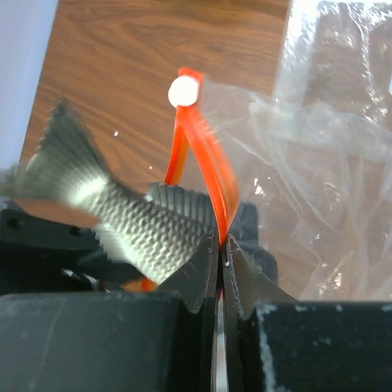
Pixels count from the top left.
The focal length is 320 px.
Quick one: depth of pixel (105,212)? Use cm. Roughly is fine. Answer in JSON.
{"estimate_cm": 17}

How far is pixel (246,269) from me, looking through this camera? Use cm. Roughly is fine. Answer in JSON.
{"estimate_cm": 10}

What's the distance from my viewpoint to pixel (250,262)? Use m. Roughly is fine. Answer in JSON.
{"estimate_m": 0.10}

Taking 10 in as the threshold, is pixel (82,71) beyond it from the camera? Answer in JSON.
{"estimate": true}

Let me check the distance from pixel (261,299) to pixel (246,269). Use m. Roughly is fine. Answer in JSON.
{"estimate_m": 0.02}

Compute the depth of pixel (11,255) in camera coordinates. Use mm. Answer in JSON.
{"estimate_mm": 189}

